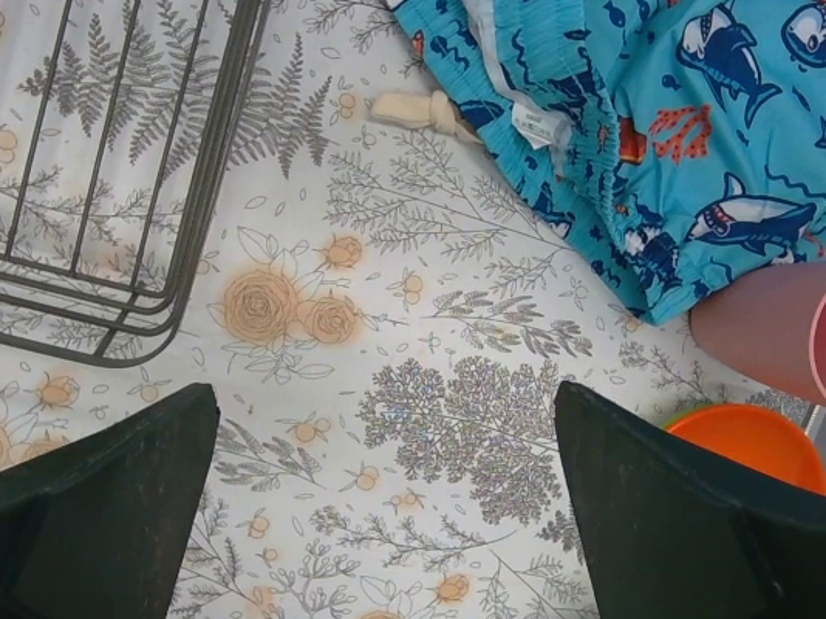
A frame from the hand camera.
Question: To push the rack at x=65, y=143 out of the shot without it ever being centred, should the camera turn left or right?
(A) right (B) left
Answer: A

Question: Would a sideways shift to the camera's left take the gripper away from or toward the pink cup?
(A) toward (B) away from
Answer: B

